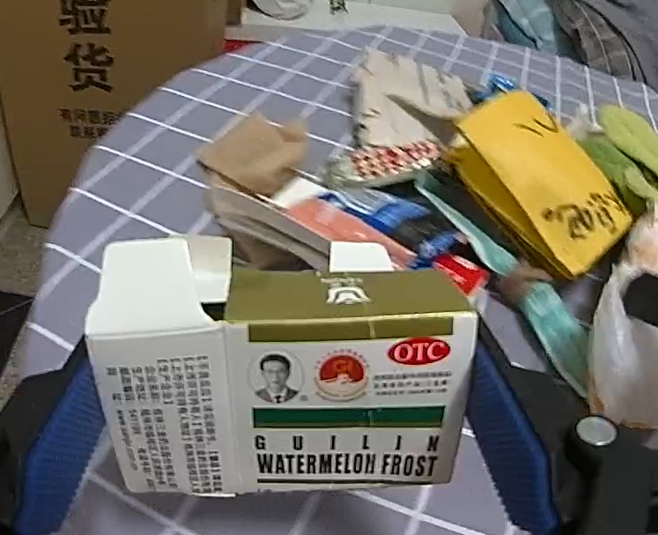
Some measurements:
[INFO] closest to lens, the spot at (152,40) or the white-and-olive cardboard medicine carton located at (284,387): The white-and-olive cardboard medicine carton located at (284,387)
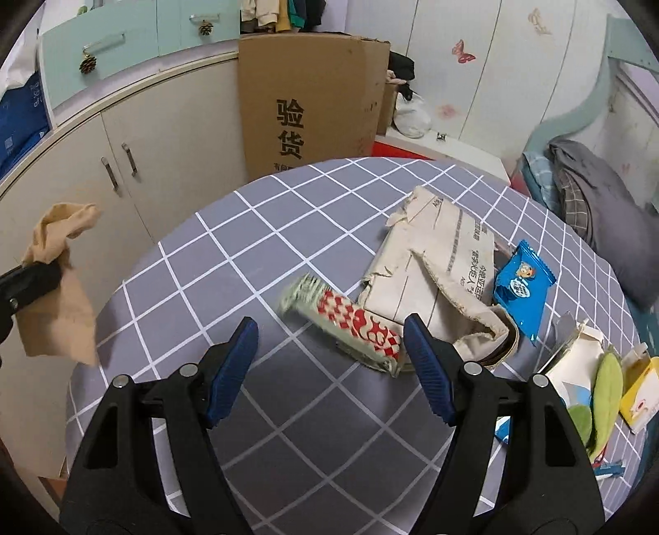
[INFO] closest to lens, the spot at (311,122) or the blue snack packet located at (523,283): The blue snack packet located at (523,283)
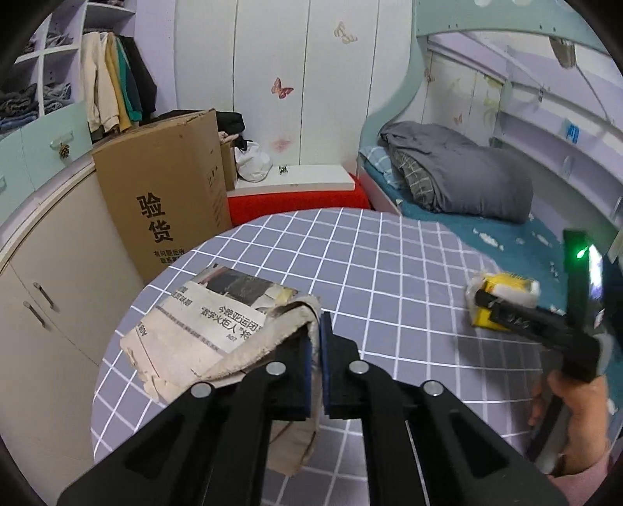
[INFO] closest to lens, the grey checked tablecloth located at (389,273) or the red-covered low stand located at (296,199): The grey checked tablecloth
